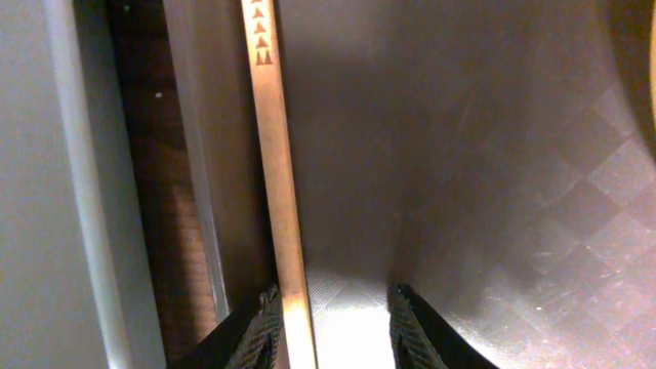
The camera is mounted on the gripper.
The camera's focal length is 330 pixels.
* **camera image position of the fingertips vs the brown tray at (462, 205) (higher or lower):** lower
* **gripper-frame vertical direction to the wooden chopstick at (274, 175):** up
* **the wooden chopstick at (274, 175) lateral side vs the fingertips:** left
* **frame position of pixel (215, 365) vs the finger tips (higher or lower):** lower
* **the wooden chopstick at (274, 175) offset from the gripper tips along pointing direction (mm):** 15
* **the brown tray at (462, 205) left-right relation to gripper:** right
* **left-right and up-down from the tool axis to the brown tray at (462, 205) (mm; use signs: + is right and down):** (36, -28)
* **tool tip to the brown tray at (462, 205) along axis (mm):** 7
